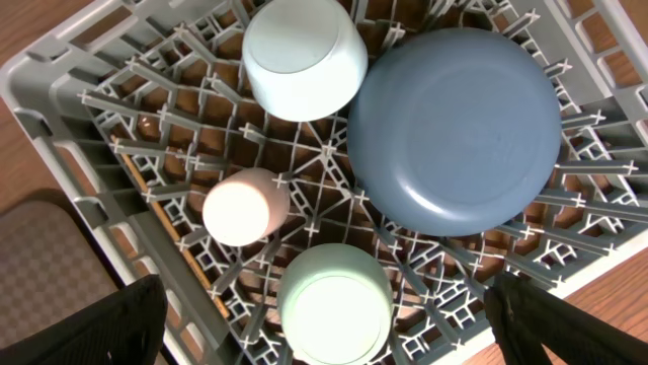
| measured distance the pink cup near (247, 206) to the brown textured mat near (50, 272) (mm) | 298 |
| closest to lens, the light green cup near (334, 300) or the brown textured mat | light green cup |
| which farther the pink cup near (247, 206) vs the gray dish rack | gray dish rack |
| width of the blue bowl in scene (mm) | 186 |
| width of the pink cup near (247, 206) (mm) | 79 |
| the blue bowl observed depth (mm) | 274 |
